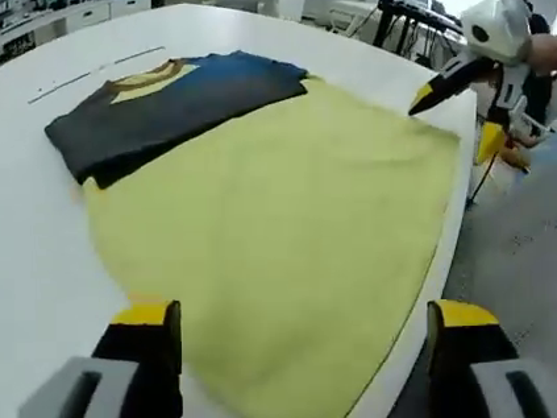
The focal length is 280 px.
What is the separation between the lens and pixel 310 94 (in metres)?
0.337

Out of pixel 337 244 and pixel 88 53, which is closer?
pixel 337 244

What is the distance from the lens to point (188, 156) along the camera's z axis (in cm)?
23.0

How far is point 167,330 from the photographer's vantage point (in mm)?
85

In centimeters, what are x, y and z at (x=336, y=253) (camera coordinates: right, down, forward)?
(3.8, 3.0, 18.1)

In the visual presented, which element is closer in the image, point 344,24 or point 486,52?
point 486,52

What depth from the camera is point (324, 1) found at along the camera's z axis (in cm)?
402.0

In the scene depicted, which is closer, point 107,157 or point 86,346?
point 86,346

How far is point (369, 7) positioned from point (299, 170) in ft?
7.822

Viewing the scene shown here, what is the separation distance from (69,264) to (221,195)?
126 mm

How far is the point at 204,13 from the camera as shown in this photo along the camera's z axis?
719 millimetres

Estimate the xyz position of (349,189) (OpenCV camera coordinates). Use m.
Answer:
(0.058, -0.016, 0.223)

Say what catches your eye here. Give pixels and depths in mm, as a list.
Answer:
- yellow cloth (275, 207): 202 mm
- garment (163, 102): 286 mm

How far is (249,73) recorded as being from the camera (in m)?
0.357

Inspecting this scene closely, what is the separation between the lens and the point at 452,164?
0.271m

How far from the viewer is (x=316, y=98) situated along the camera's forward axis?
1.083 feet

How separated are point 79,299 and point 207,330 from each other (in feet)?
0.280

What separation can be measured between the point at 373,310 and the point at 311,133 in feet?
0.598
